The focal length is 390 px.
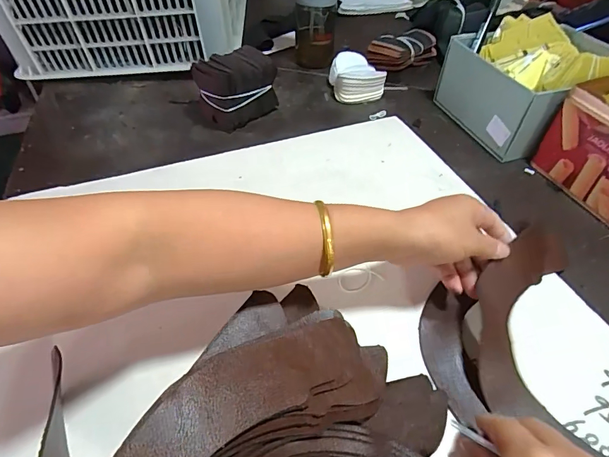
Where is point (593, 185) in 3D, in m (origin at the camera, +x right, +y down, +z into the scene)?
(0.372, -0.056, 0.496)

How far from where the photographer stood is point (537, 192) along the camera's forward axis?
21.25 inches

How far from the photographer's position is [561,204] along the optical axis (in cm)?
52.4

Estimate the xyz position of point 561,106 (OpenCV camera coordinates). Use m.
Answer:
(0.345, -0.164, 0.518)

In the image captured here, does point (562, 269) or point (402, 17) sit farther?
point (402, 17)

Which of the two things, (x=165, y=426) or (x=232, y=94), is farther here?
(x=232, y=94)

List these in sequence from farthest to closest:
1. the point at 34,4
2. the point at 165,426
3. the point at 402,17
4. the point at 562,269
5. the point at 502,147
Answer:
1. the point at 402,17
2. the point at 34,4
3. the point at 502,147
4. the point at 562,269
5. the point at 165,426

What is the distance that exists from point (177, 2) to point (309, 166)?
39.1 centimetres

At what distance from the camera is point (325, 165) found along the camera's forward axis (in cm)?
53.7

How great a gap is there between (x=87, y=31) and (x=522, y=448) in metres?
0.82

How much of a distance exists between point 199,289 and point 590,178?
0.51m

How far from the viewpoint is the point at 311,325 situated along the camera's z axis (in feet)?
1.05

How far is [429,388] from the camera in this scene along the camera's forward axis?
32.5 centimetres

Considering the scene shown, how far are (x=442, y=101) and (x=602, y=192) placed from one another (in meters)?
0.30

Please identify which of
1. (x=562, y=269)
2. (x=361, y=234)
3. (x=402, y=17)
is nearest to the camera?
(x=361, y=234)

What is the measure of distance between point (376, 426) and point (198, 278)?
0.18m

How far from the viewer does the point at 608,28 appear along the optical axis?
2.451 feet

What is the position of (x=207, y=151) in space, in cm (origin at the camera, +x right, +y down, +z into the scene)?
(-14.0, -11.1, 55.8)

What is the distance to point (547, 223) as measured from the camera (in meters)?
0.49

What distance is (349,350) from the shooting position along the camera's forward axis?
32.0cm

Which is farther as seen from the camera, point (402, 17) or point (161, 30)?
point (402, 17)

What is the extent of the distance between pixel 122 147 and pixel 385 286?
45.0cm

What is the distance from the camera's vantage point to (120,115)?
639mm
